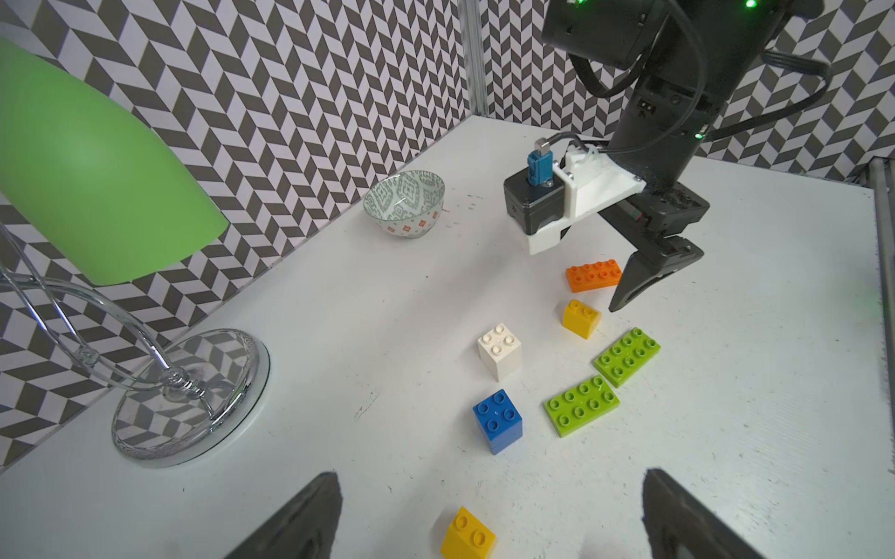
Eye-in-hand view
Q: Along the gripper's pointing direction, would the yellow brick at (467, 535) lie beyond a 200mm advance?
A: No.
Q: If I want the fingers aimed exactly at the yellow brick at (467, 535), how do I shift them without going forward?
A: Left 3mm; down 156mm.
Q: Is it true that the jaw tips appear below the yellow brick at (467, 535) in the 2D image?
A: No.
